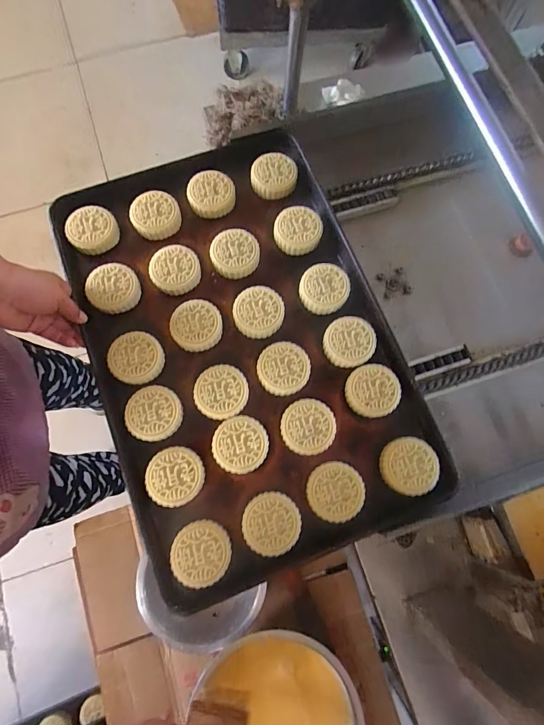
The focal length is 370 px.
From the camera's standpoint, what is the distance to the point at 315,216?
56.1cm

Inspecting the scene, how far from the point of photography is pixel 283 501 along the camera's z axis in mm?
466

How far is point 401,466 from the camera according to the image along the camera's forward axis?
1.567 feet

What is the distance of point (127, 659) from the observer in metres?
0.58

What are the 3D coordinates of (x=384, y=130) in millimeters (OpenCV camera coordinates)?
(199, -412, 657)

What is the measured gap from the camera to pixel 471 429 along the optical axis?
0.56 metres

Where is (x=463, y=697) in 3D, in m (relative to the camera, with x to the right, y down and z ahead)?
(0.245, 0.430, 0.476)

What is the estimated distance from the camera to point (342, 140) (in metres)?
0.68

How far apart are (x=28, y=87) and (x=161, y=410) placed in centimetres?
179.3

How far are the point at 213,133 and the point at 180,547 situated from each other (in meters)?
0.64

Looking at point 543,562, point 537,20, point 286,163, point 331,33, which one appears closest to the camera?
point 543,562

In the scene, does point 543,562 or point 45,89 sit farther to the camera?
point 45,89

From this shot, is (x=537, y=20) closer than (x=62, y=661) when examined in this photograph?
Yes

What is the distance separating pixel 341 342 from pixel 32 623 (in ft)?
4.15

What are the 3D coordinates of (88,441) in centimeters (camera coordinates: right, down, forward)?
(-50.6, 21.9, 102.3)

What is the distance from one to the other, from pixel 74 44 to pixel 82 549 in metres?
2.57

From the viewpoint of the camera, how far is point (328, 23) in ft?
4.20

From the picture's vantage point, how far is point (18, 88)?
1520 mm

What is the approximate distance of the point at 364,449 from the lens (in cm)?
50.5

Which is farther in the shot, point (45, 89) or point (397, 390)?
point (45, 89)

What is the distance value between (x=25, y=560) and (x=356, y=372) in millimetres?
1185

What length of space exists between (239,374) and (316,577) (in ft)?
1.21

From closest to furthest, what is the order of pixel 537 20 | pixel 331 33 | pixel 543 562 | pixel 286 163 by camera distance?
pixel 543 562 → pixel 286 163 → pixel 537 20 → pixel 331 33
